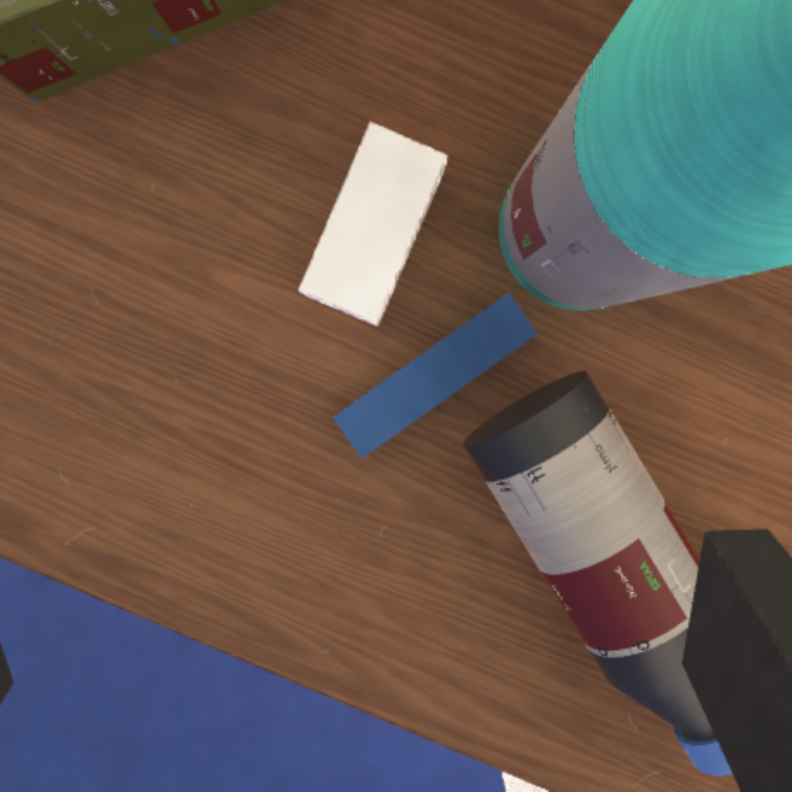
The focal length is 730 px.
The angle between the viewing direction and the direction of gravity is 3 deg.
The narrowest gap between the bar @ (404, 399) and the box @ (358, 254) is 0.019 metres.
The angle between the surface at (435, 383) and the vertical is 90 deg.
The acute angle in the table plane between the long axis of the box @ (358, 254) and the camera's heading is 20 deg.
